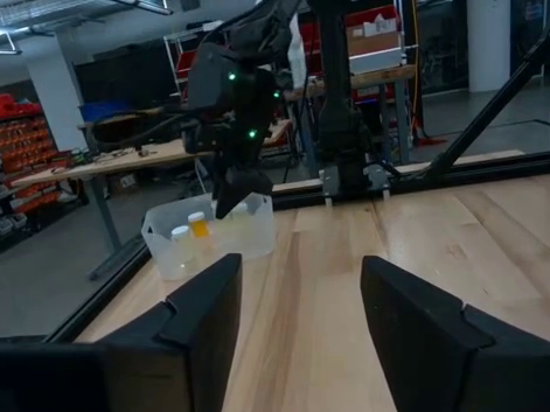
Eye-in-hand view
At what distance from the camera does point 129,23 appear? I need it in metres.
4.679 m

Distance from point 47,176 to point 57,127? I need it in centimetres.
280.0 cm

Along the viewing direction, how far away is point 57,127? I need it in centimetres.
483.0 cm

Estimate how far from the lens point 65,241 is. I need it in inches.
145.4 in

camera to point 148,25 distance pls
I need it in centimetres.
463.6 cm

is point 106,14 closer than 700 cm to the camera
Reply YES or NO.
YES

